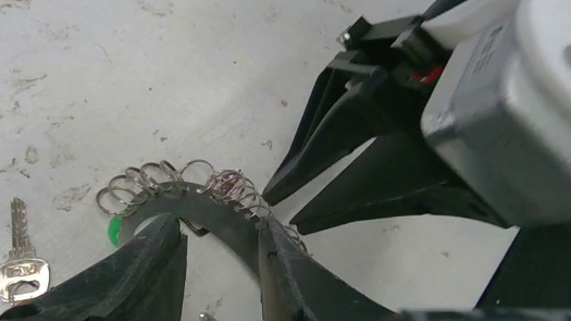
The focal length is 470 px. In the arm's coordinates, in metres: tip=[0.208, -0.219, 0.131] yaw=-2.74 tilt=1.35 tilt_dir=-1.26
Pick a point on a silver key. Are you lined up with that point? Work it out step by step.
Silver key: at (24, 270)
Spot straight below the gripper: (145, 294)
Error right in the picture ≈ -0.062 m
Error up in the picture ≈ 0.007 m
Picture right, in the arm's axes = (cos(yaw), sin(yaw)) = (cos(-2.74), sin(-2.74)) = (-0.920, -0.391)
Picture up, in the arm's axes = (-sin(yaw), cos(yaw)) = (0.391, -0.920)
Move = error right · picture right + error up · picture up = -0.062 · (-0.920, -0.391) + 0.007 · (0.391, -0.920) = (0.060, 0.018) m
New position = tip + move = (0.208, -0.219) + (0.060, 0.018) = (0.268, -0.201) m
Distance to move = √(0.060² + 0.018²) = 0.063 m
Lined up (within 0.02 m)? 0.063 ≥ 0.02, so no
